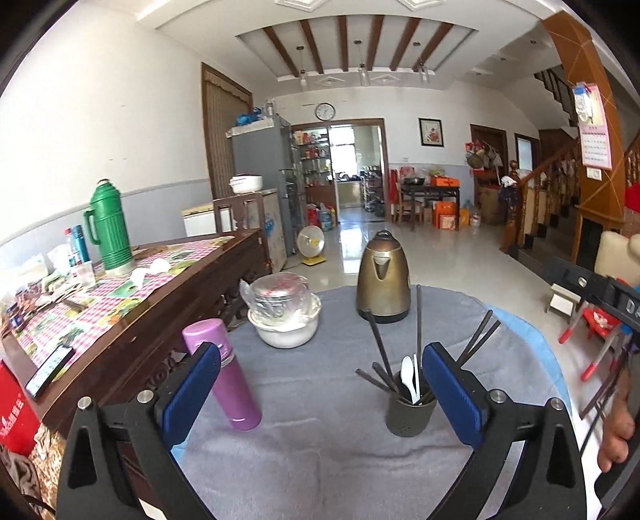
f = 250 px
What's the distance from my viewpoint to the spot at (396, 229)? Reply in plain English.
=> The spot at (396, 229) sits about 12.8 ft away.
Find the distance between the spot at (141, 314) and the camera. Reply in plain English.
=> Around 1.3 ft.
I'd like the distance from the camera to the table at (312, 400). Reply in plain English.
=> I'd estimate 1.4 ft.
Is the spot at (347, 183) nearer the camera than the spot at (441, 333) is?
=> no
Which one is closer to the lens, the spot at (493, 401) or the spot at (387, 122), in this image? Reply in plain English.
=> That would be the spot at (493, 401).
Report the depth value at the spot at (303, 139). Reply in plain English.
=> The depth is 13.8 ft.
